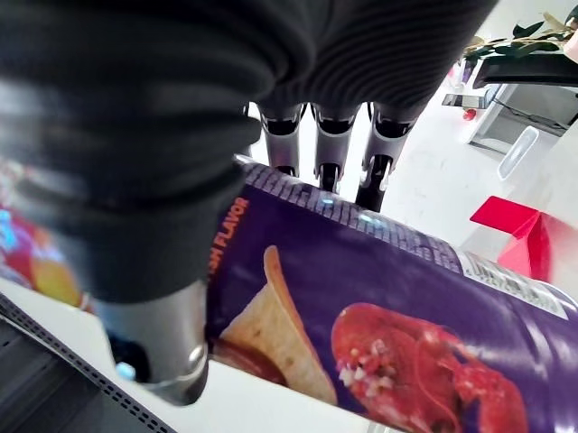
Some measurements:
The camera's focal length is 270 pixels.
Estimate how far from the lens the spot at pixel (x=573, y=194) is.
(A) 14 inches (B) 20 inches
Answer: A
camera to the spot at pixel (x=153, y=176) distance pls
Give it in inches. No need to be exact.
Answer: 2 inches
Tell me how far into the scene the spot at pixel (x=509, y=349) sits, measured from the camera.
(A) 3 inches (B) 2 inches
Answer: A
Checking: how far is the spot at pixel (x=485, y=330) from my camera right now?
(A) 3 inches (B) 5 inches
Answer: A
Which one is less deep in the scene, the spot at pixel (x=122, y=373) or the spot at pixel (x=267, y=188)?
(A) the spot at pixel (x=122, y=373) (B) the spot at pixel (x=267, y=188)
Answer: A
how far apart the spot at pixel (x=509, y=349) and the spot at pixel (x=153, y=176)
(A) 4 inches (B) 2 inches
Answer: A
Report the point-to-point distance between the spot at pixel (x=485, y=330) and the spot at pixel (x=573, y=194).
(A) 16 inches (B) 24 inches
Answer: A
